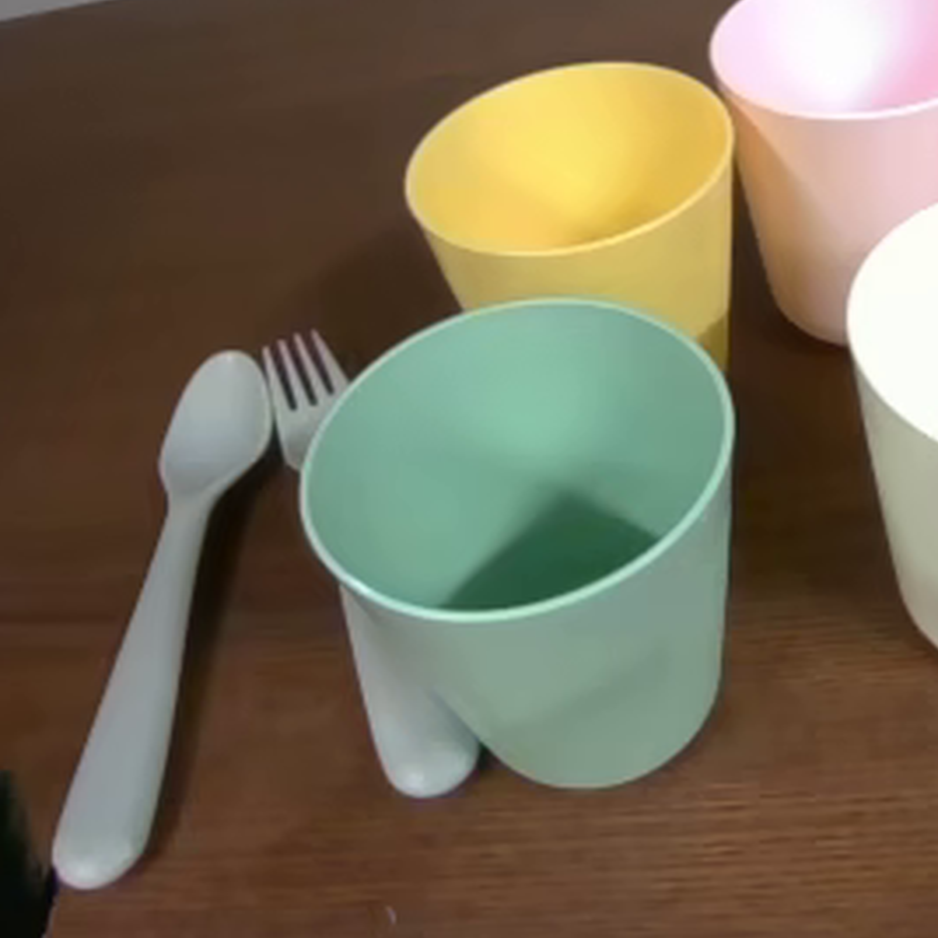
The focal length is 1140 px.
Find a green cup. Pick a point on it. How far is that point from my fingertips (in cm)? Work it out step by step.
Where the fingertips would meet: at (584, 825), depth: about 9.5 cm
Green cup: at (516, 470), depth: about 25.1 cm
Forward = object depth - fingertip depth = 25.1 - 9.5 = 15.6 cm
Right of the fingertips: about -1.7 cm
Down from the fingertips: about -2.3 cm
Straight-line distance = sqrt(forward^2 + right^2 + down^2) = sqrt(15.6^2 + (-1.7)^2 + (-2.3)^2) = 15.9 cm
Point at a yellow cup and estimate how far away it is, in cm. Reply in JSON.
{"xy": [572, 169], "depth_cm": 29.8}
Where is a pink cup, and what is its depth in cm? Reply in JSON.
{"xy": [866, 50], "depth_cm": 31.0}
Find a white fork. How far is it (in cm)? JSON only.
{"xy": [425, 740], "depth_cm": 25.2}
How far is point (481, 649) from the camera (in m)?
0.19
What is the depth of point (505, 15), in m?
0.50
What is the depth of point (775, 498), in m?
0.29
